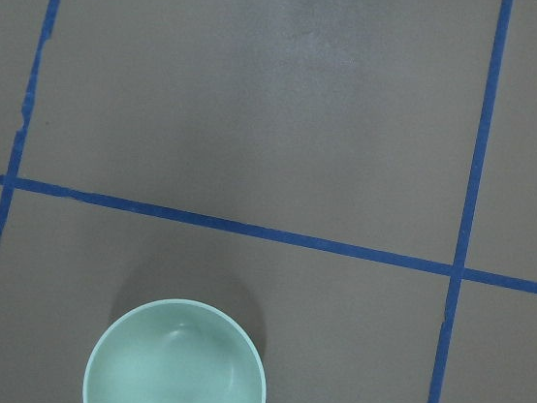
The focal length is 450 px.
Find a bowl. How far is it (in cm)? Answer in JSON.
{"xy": [175, 374], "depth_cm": 37.7}
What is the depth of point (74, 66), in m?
0.398
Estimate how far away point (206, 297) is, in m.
0.389
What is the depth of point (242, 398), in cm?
35.8
